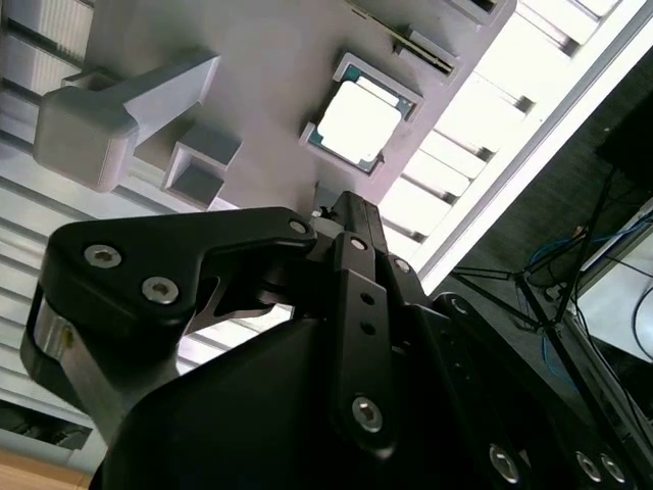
<question>How far away does the spot at (529,146) sit from the point where this was shot? Report lengths in inches. Roughly is fine.</question>
<answer>11</answer>
<question>How far away does the spot at (174,335) sit from the point where this was shot? Report lengths in inches. Roughly is fine.</question>
<answer>3</answer>
<question>How far away does the spot at (474,270) sit from the point where this was shot? Report lengths in inches. Roughly is fine.</question>
<answer>48</answer>
